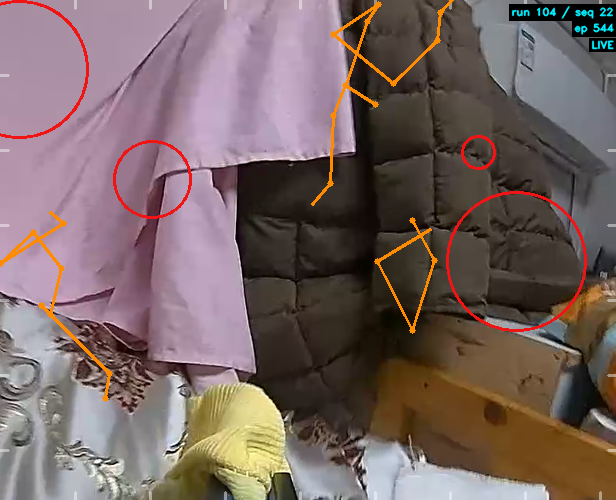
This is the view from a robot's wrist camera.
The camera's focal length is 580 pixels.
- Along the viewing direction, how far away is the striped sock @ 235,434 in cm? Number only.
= 14.6
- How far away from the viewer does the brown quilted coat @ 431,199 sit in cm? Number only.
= 66.9
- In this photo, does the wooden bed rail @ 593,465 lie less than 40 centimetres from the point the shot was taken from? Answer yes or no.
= no
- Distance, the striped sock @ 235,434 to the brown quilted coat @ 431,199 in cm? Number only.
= 55.8
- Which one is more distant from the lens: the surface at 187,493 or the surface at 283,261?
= surface at 283,261
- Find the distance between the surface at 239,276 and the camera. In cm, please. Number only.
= 72.0
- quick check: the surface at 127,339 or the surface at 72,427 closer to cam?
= surface at 72,427
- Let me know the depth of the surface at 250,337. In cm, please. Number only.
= 71.5
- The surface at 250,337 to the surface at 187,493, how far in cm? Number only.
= 58.0
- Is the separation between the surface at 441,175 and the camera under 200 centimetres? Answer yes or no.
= yes
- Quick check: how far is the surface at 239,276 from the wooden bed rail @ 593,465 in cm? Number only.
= 46.5
